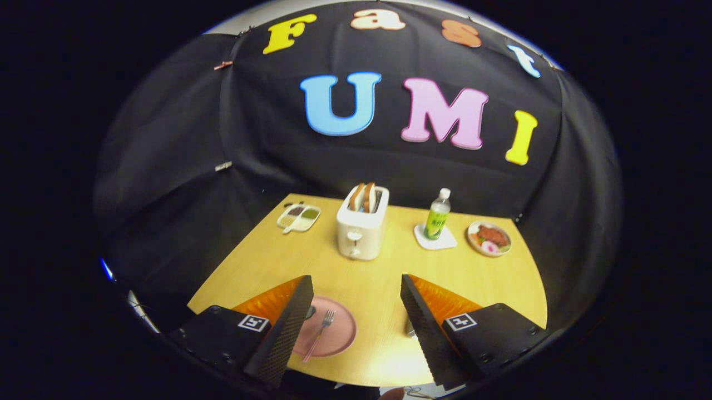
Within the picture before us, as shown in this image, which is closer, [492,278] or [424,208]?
[492,278]

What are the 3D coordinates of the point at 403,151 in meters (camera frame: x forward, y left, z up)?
(0.687, -0.170, 0.255)

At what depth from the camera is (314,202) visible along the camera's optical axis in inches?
34.06

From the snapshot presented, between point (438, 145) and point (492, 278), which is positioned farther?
point (438, 145)

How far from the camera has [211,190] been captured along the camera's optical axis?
2.361 ft

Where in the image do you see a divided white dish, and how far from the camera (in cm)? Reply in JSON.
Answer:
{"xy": [299, 216], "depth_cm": 73.2}

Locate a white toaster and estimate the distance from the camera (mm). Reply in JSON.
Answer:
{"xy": [361, 228], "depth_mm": 462}

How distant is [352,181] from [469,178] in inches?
20.76

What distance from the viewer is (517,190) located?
26.23 inches

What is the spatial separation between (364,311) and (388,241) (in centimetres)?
30.9

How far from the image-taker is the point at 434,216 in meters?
0.535

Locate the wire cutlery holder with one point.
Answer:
[410,328]

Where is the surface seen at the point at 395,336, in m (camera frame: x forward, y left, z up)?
(0.302, -0.077, -0.331)

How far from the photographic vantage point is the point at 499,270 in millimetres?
429

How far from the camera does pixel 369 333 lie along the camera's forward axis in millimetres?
314

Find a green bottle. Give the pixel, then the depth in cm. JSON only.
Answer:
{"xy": [438, 216], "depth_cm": 52.9}

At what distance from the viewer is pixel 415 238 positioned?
0.630 meters

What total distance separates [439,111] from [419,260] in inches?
24.44

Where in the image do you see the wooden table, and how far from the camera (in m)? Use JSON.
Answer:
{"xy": [384, 278], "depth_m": 0.473}

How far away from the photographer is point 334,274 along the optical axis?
0.493 meters

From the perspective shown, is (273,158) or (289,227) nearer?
(289,227)

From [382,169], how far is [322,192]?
0.329 m

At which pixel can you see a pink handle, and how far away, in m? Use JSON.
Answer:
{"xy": [320, 333], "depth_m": 0.306}
